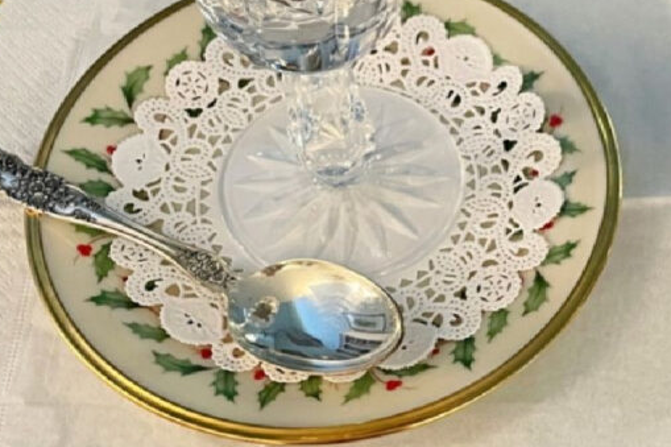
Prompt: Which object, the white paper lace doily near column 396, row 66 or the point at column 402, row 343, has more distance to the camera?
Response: The white paper lace doily near column 396, row 66

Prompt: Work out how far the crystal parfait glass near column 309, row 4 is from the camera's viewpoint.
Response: 50.5 centimetres

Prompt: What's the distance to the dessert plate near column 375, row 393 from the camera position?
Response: 49.8 centimetres

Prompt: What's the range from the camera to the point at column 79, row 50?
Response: 59.8 centimetres

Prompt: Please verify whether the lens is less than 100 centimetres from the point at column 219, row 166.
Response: Yes

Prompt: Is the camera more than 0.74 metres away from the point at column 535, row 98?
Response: No

